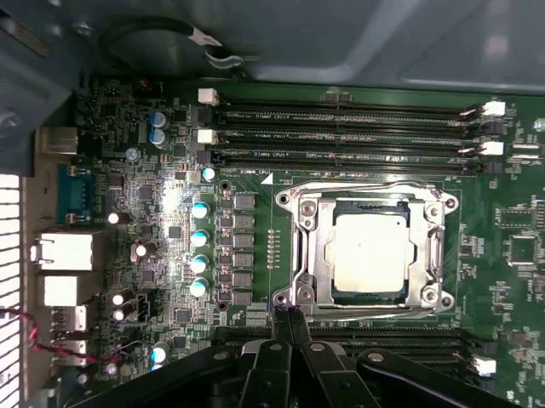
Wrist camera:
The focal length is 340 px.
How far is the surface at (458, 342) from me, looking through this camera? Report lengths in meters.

approx. 0.191 meters

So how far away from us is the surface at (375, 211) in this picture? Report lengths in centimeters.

approx. 18.7 centimeters

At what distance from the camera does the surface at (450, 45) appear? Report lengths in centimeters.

approx. 14.1 centimeters

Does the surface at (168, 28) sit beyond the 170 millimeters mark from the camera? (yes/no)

no

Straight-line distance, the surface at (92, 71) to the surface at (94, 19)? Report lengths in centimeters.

approx. 5.8 centimeters

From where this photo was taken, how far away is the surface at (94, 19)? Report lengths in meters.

approx. 0.125 meters

